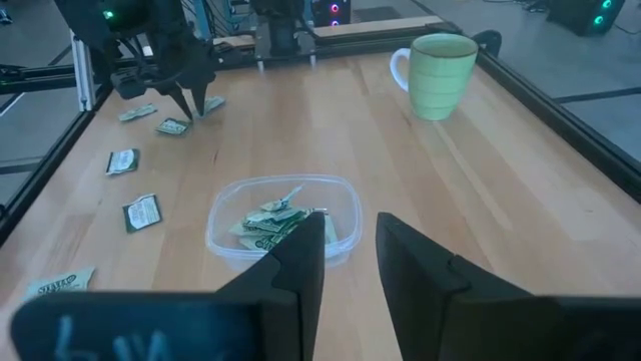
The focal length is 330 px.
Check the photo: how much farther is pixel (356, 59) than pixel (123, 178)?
237 millimetres.

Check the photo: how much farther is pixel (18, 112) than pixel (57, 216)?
1882 millimetres.

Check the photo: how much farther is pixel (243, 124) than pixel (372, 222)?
157 millimetres.

